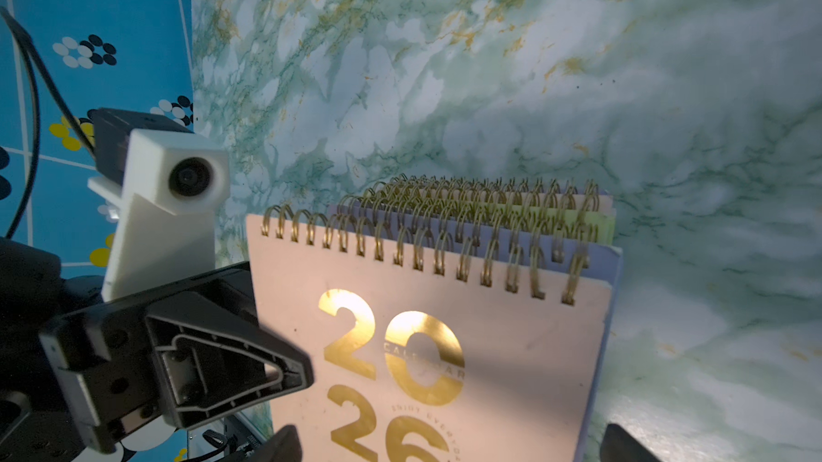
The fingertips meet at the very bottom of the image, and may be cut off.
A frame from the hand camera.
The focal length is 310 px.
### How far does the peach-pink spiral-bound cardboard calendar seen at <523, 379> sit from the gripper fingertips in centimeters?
3 cm

